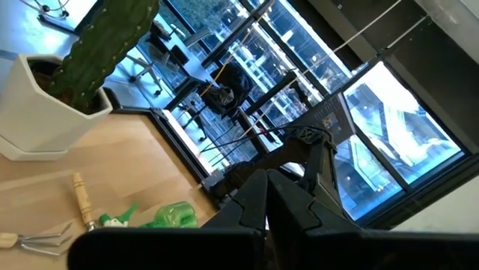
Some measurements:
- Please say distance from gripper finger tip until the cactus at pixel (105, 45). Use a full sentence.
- The distance separating the cactus at pixel (105, 45) from the fingertips is 0.370 m.
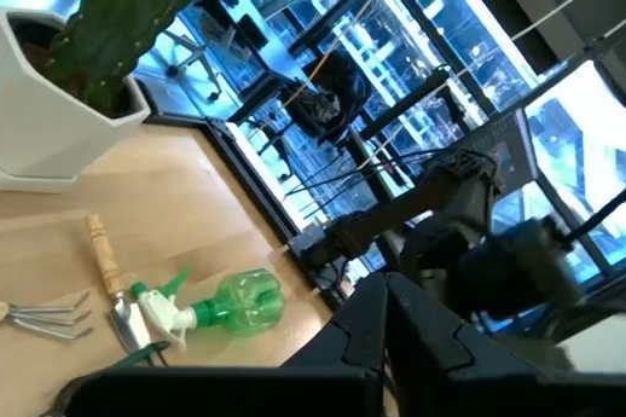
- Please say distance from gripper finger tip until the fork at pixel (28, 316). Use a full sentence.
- The distance separating the fork at pixel (28, 316) from the fingertips is 0.372 m.
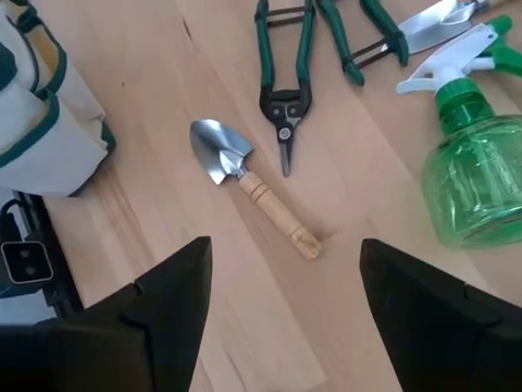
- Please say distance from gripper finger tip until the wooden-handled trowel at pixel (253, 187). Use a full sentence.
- The distance separating the wooden-handled trowel at pixel (253, 187) from the fingertips is 0.199 m.
